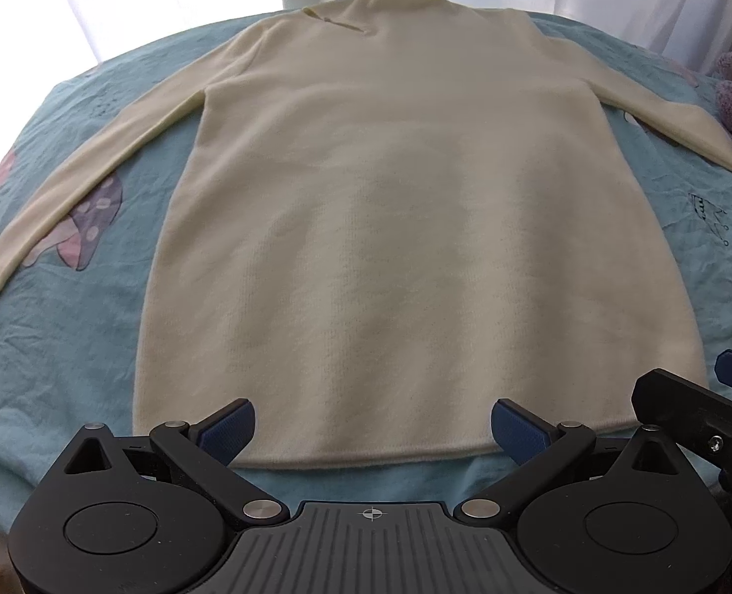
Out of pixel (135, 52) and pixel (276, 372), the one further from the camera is pixel (135, 52).
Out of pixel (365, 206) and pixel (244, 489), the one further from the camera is pixel (365, 206).
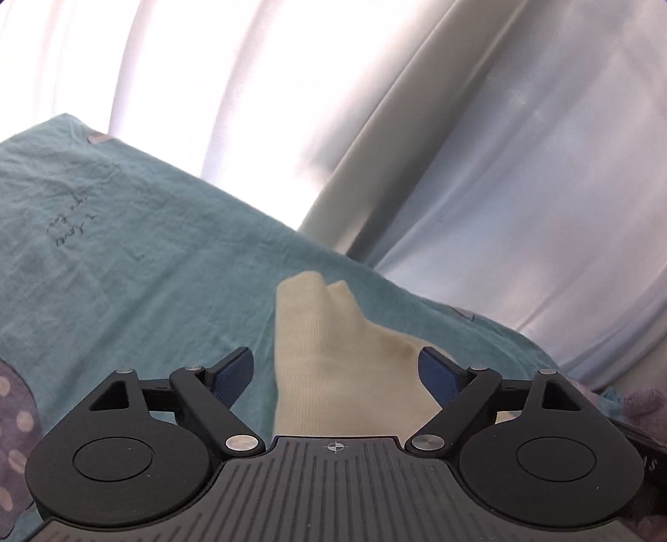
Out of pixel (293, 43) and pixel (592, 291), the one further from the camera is pixel (592, 291).
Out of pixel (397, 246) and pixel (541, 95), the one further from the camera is pixel (397, 246).
